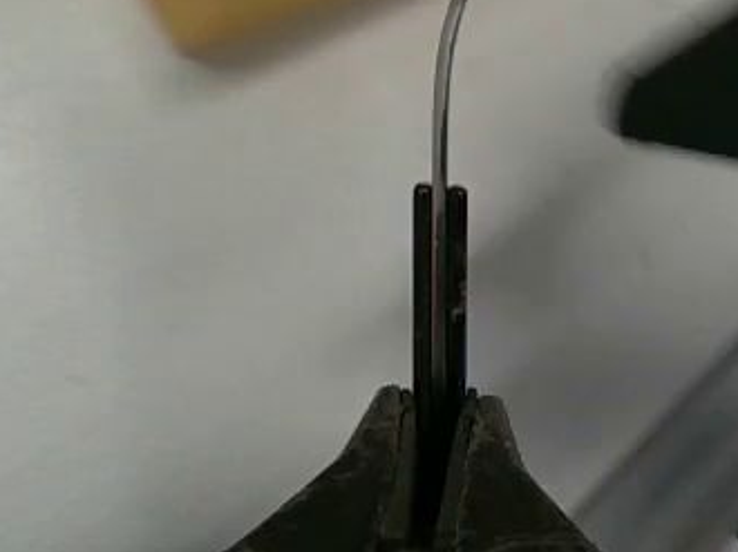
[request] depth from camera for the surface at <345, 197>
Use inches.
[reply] 11.3
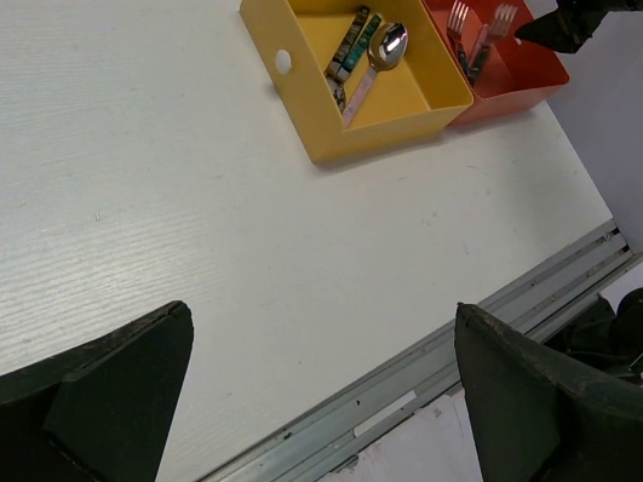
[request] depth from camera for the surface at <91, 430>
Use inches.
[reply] 3.6
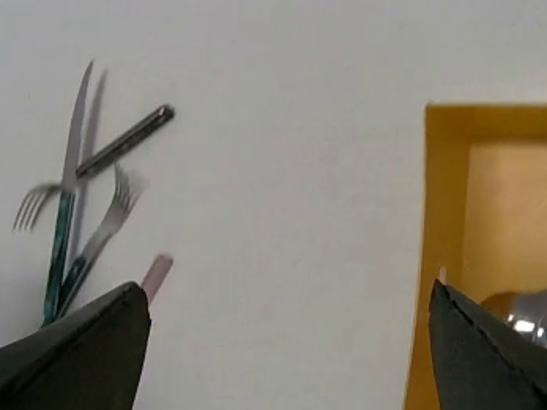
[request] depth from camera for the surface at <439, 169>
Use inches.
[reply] 13.0
